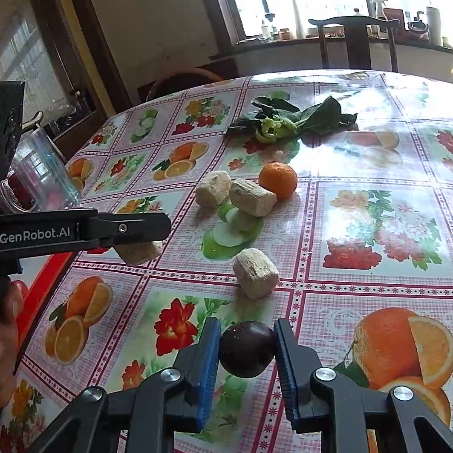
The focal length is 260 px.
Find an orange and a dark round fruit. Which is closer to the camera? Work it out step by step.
Orange: at (277, 176), depth ≈ 21.5 cm
Dark round fruit: at (246, 344), depth ≈ 10.8 cm
Comparison: 10.8 < 21.5
Closer: dark round fruit
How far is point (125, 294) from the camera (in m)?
0.201
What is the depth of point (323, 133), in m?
0.284
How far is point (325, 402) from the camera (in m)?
0.070
